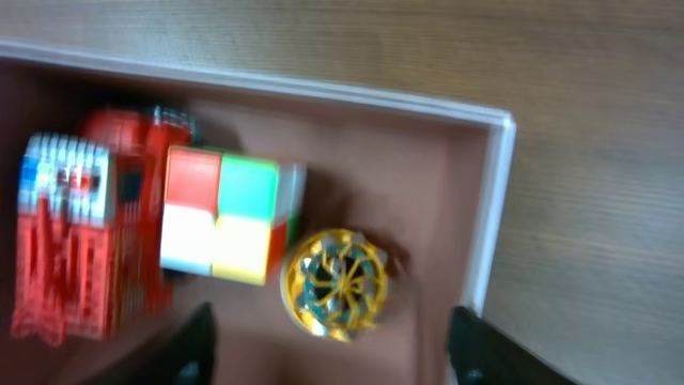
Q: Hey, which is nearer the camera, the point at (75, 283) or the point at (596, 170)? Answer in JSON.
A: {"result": "point at (75, 283)"}
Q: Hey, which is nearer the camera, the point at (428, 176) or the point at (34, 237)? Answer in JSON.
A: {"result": "point at (34, 237)"}
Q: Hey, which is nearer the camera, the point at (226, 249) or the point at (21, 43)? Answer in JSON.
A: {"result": "point at (226, 249)"}
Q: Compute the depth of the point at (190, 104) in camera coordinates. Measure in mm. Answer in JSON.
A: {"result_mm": 193}
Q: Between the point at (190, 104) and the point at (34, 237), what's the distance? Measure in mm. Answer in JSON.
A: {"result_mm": 96}
